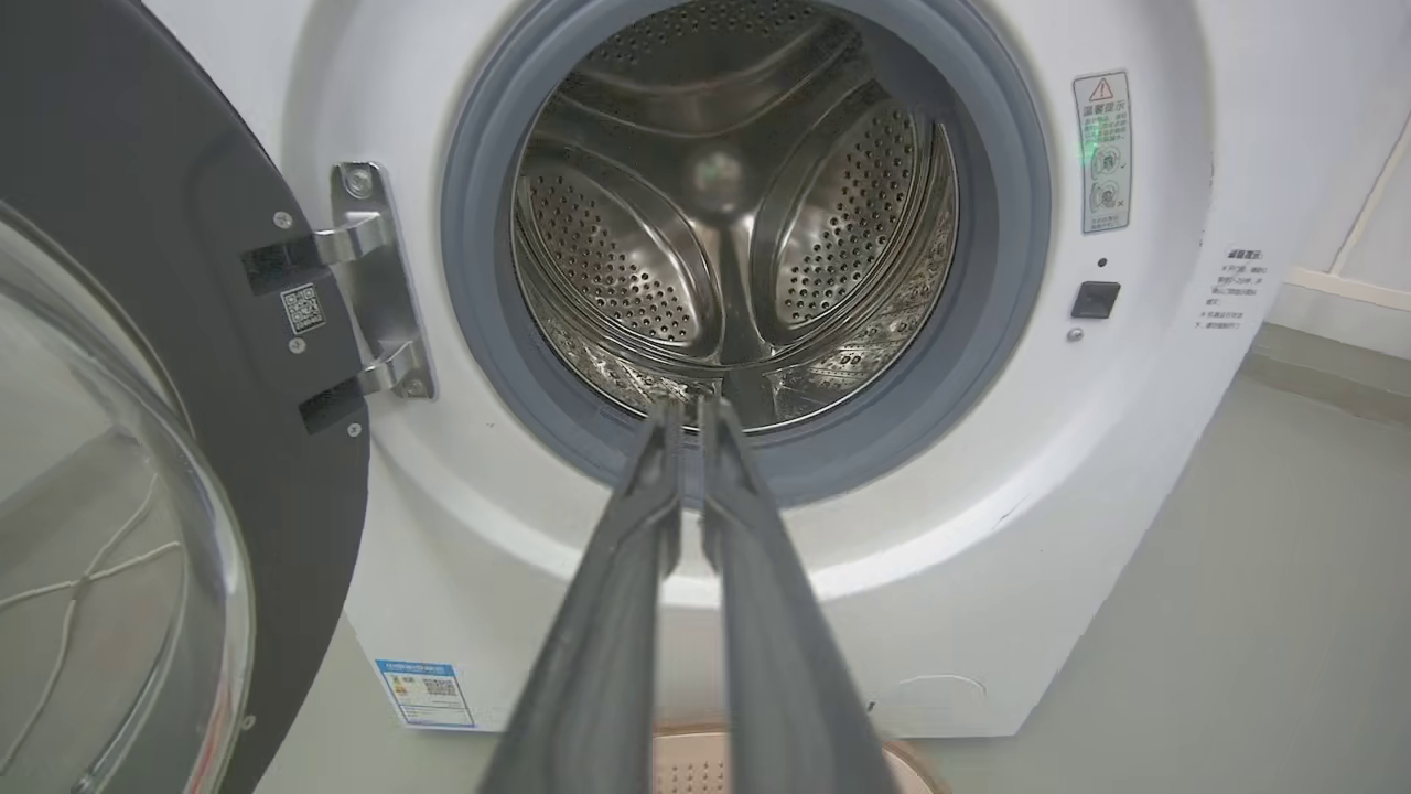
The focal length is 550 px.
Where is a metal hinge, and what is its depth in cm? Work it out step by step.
Pixel: (359, 251)
Endpoints: (339, 165), (392, 390)
Apparent span = √((392 − 339)² + (390 − 165)²) = 231 px
Actual span ≈ 12.4 cm
Distance = focal length × actual span ÷ apparent span = 550 × 12.4 ÷ 231 = 29.5 cm
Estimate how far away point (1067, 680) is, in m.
0.60
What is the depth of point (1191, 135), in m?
0.26
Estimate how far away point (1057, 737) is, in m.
0.55
